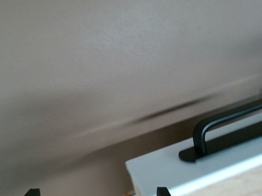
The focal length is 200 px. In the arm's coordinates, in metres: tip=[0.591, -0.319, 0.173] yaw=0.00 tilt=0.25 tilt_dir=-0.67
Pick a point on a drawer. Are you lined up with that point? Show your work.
Drawer: pixel (176, 168)
Spot straight below the gripper: (85, 129)
Error right in the image ~ 0.088 m
Error up in the image ~ -0.006 m
Image right, in the arm's axes = (cos(yaw), sin(yaw)) = (cos(0.00), sin(0.00)) = (1.000, 0.000)
Image up, in the arm's axes = (-sin(yaw), cos(yaw)) = (0.000, 1.000)
Move = error right * image right + error up * image up = 0.088 * (1.000, 0.000) + (-0.006) * (0.000, 1.000) = (0.088, -0.006) m
Goal = tip + move = (0.591, -0.319) + (0.088, -0.006) = (0.679, -0.325) m
Distance to move = sqrt(0.088**2 + (-0.006)**2) = 0.088 m
Lined up (within 0.02 m)? 0.088 >= 0.02, so no
